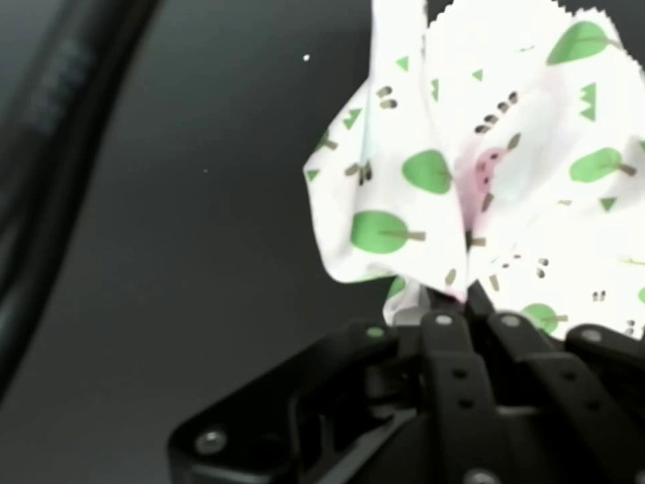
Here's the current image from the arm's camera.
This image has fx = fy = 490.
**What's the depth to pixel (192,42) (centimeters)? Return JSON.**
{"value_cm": 17.0}

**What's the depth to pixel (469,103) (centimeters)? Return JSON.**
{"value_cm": 15.3}

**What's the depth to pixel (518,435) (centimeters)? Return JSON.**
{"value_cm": 8.6}

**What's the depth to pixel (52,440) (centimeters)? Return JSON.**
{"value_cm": 23.5}

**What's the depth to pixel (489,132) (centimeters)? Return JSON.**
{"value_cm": 15.3}

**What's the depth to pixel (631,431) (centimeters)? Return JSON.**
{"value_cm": 7.5}

